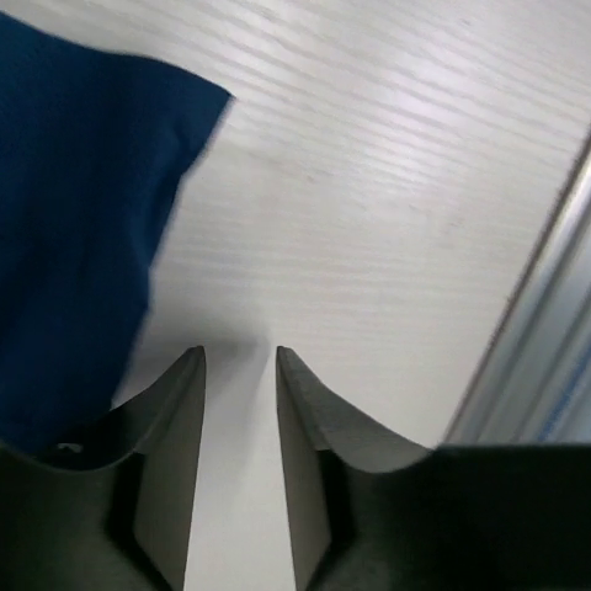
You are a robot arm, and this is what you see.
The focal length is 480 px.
(1) In order to align with the aluminium rail located at (574, 309), should the arm translate left or right?
Solution: The aluminium rail located at (574, 309)? right.
(2) How far forward of the tool tip is the aluminium rail located at (574, 309), along the tool axis?
Solution: I'd say 0.053 meters.
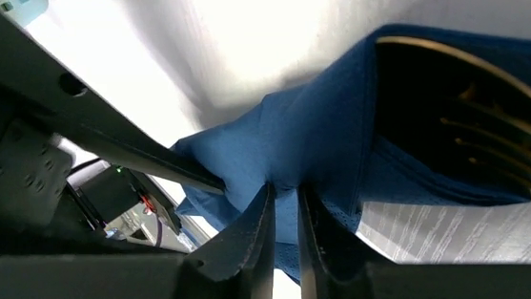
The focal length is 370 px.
(3) In order to align with the coppery-gold fork located at (504, 158), should the arm translate left or right?
Solution: The coppery-gold fork located at (504, 158)? right.
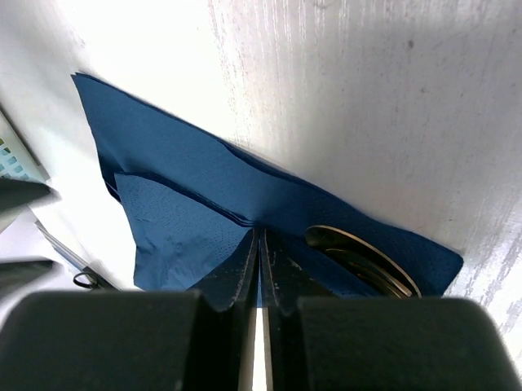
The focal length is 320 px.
(4) In order to align with the coppery-gold utensil, should the arm translate left or right?
Solution: The coppery-gold utensil? right.
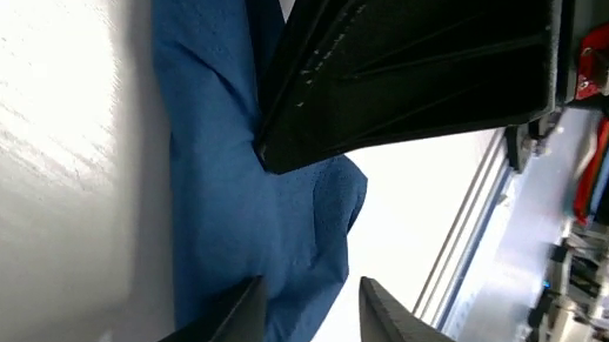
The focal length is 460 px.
(5) In order to align with the napkin located at (222, 181), should the arm translate left or right?
Solution: The napkin located at (222, 181)? left.
